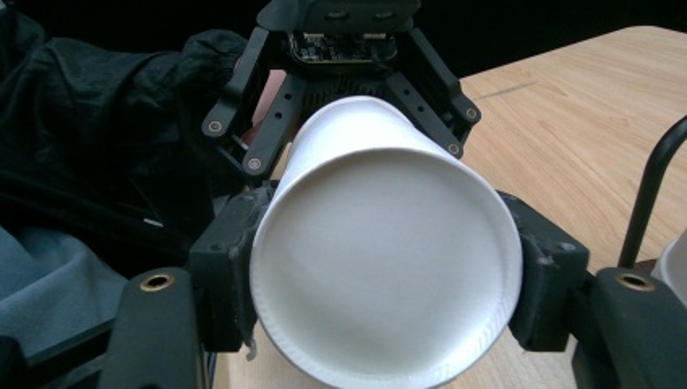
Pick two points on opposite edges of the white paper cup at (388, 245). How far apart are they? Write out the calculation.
Actual size ~ 5.2 cm
Edges: (294, 364), (457, 160)
Size in the image = sqrt((457 - 294)**2 + (364 - 160)**2) = 261 px
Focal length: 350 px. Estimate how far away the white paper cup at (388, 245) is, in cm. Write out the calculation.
Depth = focal length * actual size / size in the image = 350 * 5.2 / 261 = 7.0 cm
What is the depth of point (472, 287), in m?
0.072
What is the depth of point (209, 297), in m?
0.067
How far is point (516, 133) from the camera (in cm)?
37.4
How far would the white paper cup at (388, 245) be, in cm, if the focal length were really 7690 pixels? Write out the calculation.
Depth = focal length * actual size / size in the image = 7690 * 5.2 / 261 = 153.2 cm
